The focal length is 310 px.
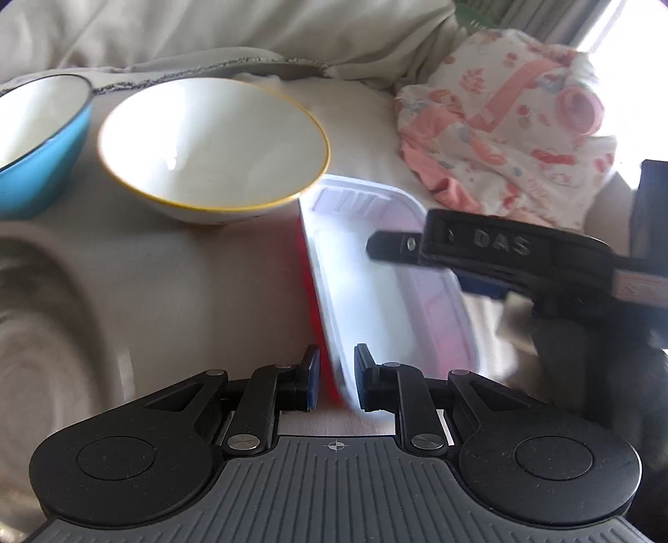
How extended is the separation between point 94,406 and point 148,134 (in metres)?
0.177

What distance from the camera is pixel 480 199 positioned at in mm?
336

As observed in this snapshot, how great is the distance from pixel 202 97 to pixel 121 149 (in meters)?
0.076

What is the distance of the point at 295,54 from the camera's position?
0.418 meters

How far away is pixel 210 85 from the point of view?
0.625 ft

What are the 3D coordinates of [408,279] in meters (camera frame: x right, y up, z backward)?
(0.057, -0.003, -0.234)

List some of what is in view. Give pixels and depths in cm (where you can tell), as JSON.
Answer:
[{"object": "blue bowl", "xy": [33, 138]}, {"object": "white rectangular plastic tray", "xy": [375, 267]}, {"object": "steel bowl", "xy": [45, 334]}, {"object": "pink patterned cloth", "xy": [509, 125], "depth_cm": 38.5}]

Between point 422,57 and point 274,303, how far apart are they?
0.579m

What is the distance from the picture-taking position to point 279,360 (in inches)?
6.93

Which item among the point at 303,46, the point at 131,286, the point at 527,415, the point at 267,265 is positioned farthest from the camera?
the point at 303,46

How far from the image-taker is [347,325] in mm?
201

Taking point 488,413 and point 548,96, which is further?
point 548,96

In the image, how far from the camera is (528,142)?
14.45 inches

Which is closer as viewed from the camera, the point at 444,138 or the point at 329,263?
the point at 329,263

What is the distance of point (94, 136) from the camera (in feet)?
0.680

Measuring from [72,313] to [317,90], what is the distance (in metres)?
0.429

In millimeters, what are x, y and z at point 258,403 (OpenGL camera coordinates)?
(-20, -33, -75)

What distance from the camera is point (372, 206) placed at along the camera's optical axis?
245 millimetres
